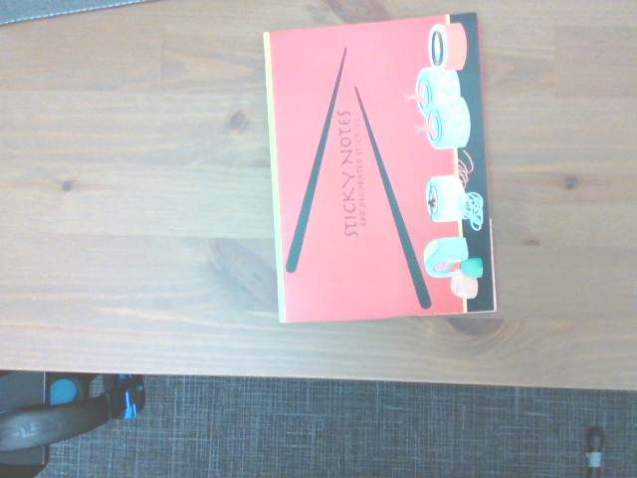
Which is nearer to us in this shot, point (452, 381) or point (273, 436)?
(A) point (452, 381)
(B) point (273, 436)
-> (A)
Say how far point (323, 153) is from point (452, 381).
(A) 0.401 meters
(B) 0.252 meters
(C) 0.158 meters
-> (C)
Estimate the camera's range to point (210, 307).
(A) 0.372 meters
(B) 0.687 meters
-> (A)
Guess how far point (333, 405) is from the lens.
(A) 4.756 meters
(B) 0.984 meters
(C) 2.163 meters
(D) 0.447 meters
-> (B)
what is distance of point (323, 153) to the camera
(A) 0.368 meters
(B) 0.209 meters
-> (A)
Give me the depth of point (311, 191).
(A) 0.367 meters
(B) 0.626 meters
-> (A)
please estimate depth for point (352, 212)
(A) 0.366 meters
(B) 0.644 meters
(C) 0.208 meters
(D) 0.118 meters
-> (A)
